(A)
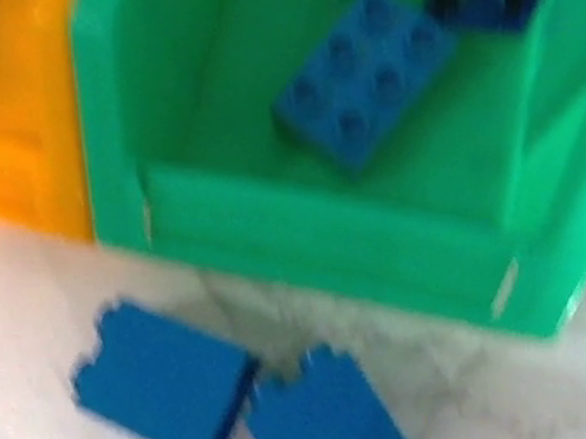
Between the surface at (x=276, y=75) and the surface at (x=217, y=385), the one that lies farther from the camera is the surface at (x=276, y=75).
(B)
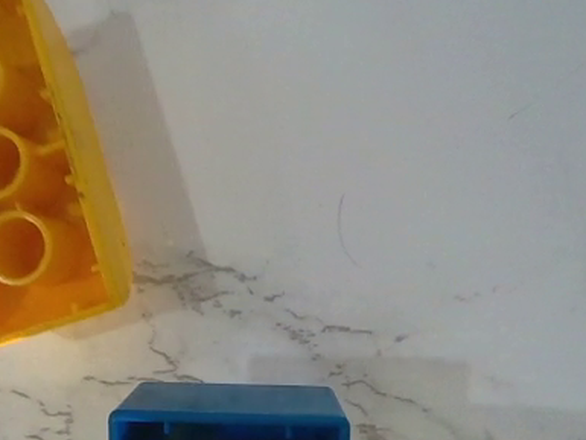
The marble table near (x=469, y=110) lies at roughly 12.5 centimeters from the camera.
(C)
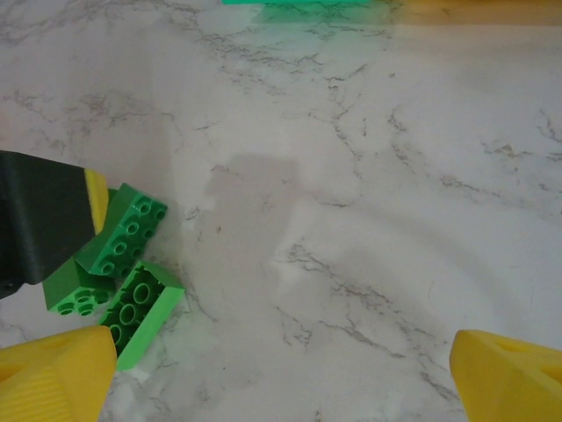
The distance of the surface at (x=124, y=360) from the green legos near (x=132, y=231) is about 8.3 centimeters.
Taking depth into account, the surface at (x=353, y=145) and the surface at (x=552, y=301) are 13.2 centimeters apart.
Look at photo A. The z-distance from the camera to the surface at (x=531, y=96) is 20.9 centimeters.
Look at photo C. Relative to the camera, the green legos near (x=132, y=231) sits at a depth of 23.9 centimeters.
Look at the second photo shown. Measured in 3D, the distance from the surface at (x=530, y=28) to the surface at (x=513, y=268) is 4.8 centimeters.
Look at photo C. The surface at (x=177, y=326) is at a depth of 22.9 centimeters.
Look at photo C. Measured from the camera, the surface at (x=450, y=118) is 20.2 centimeters away.
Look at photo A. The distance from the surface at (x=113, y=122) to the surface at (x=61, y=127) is 1.4 centimeters.
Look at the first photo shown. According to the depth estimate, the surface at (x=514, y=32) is 21.5 centimeters from the camera.
